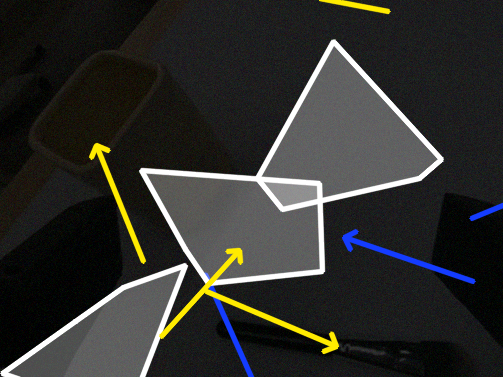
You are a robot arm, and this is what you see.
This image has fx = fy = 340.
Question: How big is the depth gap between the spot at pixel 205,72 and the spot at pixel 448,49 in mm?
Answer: 86

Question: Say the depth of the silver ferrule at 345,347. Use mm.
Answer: 188

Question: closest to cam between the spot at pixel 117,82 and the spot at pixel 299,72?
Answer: spot at pixel 117,82

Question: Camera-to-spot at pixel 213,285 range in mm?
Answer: 241

